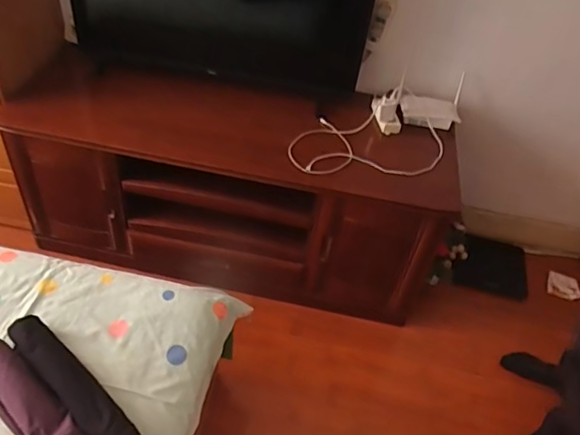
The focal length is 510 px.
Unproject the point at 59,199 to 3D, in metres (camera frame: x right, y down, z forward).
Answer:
(-0.759, -0.058, 1.651)

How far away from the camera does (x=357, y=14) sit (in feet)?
8.297

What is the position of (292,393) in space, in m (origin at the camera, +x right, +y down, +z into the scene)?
(0.005, 0.546, 1.589)

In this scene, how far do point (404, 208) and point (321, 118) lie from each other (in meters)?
0.400

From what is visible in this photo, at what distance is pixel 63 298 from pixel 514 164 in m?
1.542

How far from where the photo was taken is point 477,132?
1.813 metres

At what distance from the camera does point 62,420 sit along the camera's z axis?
939mm

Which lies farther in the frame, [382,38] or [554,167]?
[554,167]

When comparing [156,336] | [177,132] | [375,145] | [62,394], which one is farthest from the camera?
[375,145]

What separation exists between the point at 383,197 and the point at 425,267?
313 millimetres

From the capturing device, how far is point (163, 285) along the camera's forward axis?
4.082 feet

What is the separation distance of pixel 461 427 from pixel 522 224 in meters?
0.820

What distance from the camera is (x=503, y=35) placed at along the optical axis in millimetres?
1626

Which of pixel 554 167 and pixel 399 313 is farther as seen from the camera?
pixel 554 167

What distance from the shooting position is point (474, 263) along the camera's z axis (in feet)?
6.346

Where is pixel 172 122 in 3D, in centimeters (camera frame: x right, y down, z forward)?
(-33.7, -27.1, 146.1)

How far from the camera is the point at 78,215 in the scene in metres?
1.680

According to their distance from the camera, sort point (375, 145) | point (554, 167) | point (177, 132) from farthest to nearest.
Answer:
point (554, 167), point (375, 145), point (177, 132)

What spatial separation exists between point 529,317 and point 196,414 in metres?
1.319

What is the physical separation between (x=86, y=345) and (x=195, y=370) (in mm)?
239

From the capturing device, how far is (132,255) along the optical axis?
5.847 feet

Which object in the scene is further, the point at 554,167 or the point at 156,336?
the point at 554,167

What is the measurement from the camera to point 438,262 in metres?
1.806
